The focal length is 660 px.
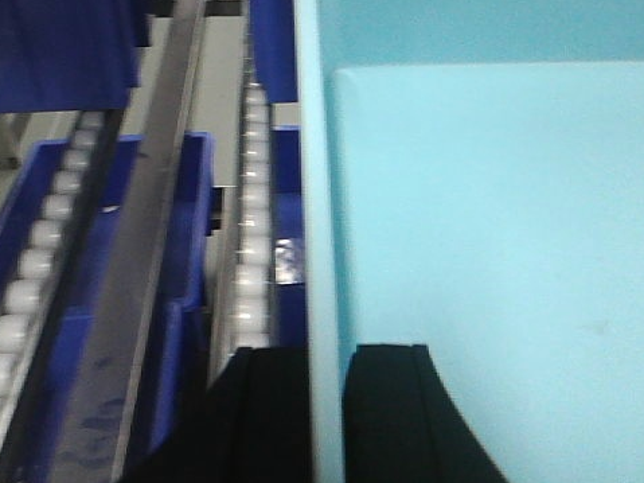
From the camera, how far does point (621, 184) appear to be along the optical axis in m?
0.208

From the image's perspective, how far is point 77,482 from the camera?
14.22 inches

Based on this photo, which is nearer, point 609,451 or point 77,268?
point 609,451

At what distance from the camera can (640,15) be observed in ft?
0.743

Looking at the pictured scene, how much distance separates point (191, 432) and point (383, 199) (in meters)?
0.145

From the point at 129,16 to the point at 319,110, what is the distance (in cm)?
61.3

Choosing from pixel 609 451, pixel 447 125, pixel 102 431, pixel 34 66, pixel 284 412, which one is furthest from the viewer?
pixel 34 66

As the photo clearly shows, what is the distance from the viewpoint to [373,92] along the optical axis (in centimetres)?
24.0

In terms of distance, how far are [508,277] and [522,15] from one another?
0.093 metres

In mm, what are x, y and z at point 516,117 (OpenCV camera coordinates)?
(65, -41, 222)

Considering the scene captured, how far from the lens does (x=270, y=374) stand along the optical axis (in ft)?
0.331

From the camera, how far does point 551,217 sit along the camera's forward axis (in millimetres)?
210

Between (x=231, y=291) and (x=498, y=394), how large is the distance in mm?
322

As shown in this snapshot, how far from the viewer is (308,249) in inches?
5.32

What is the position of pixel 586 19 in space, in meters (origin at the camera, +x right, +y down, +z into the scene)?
(0.091, -0.077, 0.227)

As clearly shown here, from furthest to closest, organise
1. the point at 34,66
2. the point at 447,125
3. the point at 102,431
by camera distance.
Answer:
the point at 34,66 > the point at 102,431 > the point at 447,125

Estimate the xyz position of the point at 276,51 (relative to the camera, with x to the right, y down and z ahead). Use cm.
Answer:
(-4.6, -18.7, 64.7)

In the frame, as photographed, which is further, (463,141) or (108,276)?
(108,276)

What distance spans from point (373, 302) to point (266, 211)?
0.393m

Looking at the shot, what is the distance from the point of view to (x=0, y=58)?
657 mm

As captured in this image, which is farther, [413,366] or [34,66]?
[34,66]

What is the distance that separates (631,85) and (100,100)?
23.30 inches

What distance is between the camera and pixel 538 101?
0.225m
